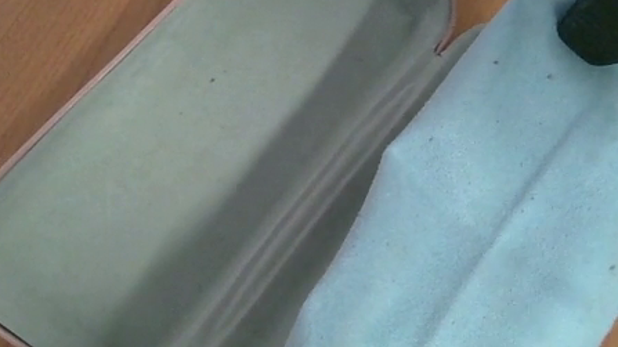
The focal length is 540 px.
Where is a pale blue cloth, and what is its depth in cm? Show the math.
Position in the image: (524, 248)
Edge pixels: (377, 170), (614, 320)
Span in pixels = sqrt((614 - 377)**2 + (320 - 170)**2) = 280 px
True span ~ 6.6 cm
Depth = focal length * true span / span in pixels = 540 * 6.6 / 280 = 12.7 cm
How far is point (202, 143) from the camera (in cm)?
15.9
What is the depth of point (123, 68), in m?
0.15
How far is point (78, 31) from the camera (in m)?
0.19
